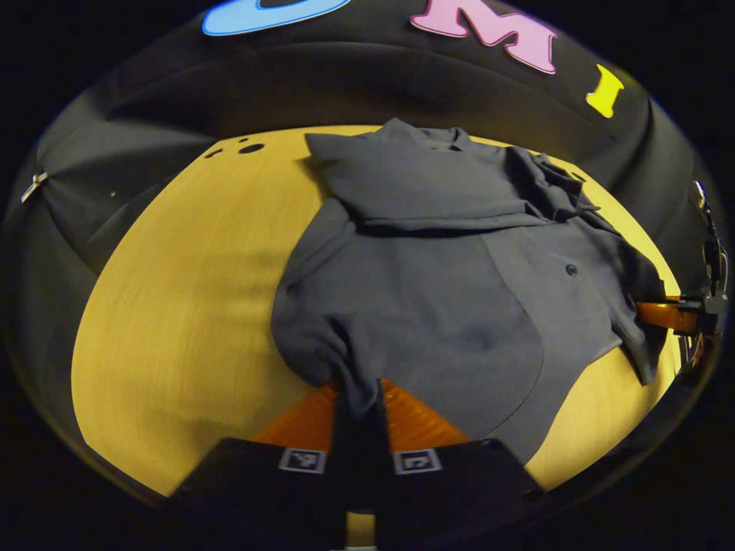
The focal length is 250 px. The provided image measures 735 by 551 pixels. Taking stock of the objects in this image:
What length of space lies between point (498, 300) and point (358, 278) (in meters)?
0.12

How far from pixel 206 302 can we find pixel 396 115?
1.863 ft

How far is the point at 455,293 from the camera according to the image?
183mm

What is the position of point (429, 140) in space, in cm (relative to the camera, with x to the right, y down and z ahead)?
(12.6, -31.0, 41.5)

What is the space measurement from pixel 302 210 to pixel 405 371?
0.21 metres

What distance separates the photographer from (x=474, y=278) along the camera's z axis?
19.4 cm

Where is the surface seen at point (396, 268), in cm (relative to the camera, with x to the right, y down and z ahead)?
(2.4, -0.7, 19.7)

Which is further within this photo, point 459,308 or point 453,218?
point 453,218

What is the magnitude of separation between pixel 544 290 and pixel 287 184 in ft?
1.10

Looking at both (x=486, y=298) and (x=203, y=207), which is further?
(x=203, y=207)

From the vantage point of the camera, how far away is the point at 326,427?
0.277ft

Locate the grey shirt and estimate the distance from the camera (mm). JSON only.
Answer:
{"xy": [424, 307], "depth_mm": 174}

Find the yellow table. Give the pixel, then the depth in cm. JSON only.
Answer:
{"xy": [178, 307], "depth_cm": 16.6}

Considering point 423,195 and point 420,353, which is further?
point 423,195

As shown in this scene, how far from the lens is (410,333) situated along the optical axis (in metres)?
0.16

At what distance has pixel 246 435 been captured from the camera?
0.11 metres

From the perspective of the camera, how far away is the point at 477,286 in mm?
189

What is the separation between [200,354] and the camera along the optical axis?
0.466 ft

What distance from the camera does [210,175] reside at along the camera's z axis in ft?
1.10
